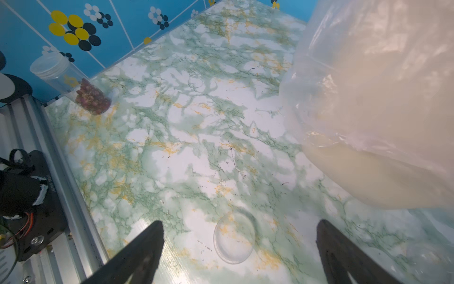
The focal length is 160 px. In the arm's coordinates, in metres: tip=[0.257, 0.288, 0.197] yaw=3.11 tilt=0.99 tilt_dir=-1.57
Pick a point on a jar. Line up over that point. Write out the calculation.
Jar: at (52, 67)
Where the gripper would land: (240, 234)
Gap right in the picture ≈ -0.343 m
Gap up in the picture ≈ 0.241 m
Picture right, in the arm's axes = (cos(yaw), sin(yaw)) = (cos(3.11), sin(3.11)) = (-1.000, 0.032)
Picture up, in the arm's axes = (-sin(yaw), cos(yaw)) = (-0.032, -1.000)
Move = gap right × picture right + gap up × picture up = -0.343 × (-1.000, 0.032) + 0.241 × (-0.032, -1.000) = (0.335, -0.252) m
New position = tip + move = (0.257, 0.288) + (0.335, -0.252) = (0.592, 0.036) m
Length of the move = √(0.335² + (-0.252)²) = 0.419 m
Already lined up (within 0.02 m)? 0.419 ≥ 0.02, so no
